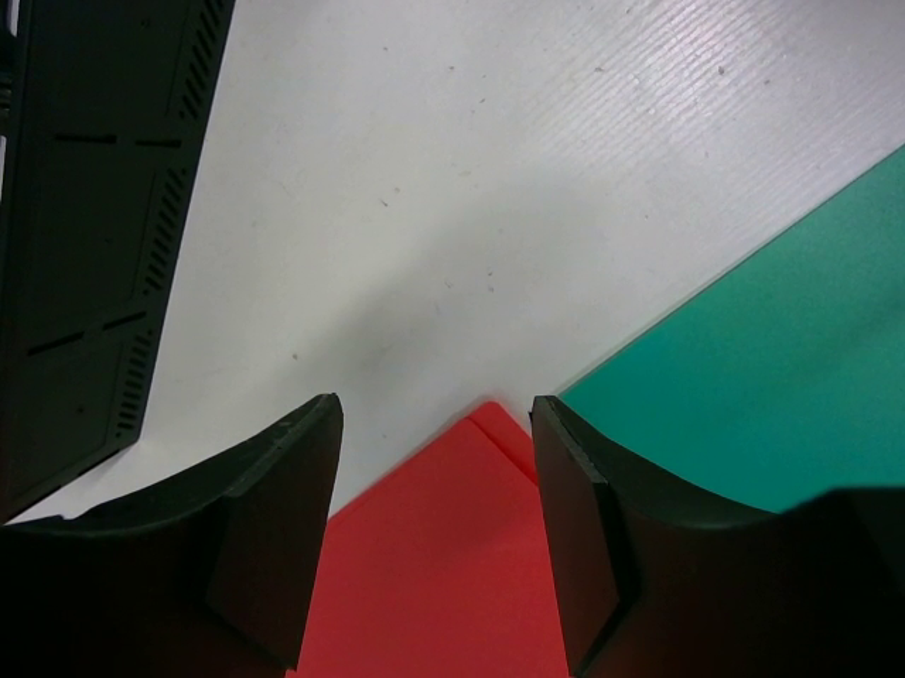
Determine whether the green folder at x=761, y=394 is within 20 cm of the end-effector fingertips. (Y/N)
Y
